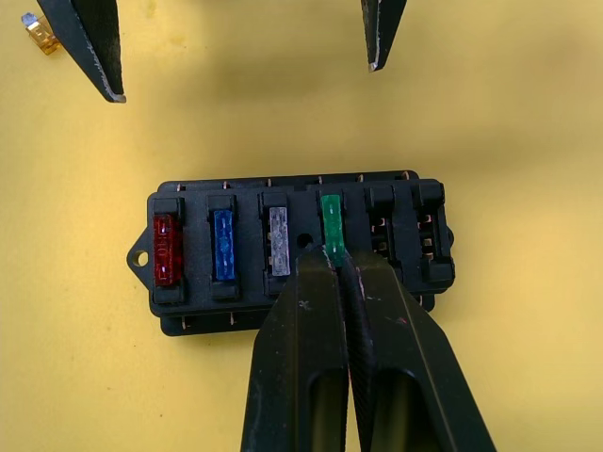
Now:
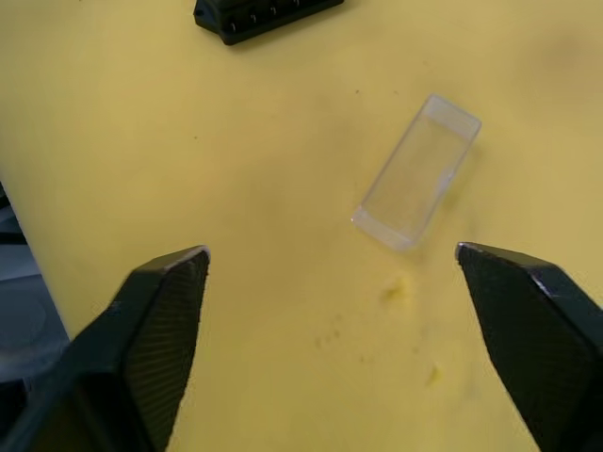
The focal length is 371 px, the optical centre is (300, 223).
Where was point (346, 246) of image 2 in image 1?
out of view
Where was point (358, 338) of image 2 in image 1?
out of view
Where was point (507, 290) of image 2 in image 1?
on the gripper
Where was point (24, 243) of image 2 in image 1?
out of view
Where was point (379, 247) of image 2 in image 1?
out of view
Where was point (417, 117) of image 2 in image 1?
out of view
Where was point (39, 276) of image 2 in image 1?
out of view
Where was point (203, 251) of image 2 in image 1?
on the gripper
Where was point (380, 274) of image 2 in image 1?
out of view
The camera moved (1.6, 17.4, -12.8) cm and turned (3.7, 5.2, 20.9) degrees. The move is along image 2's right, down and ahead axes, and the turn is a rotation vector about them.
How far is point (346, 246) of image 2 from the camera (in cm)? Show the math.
Same point in image 1: out of view, so can't triangulate
Depth ~ 20.9 cm
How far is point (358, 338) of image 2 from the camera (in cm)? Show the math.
Same point in image 1: out of view, so can't triangulate
Depth ~ 19.2 cm
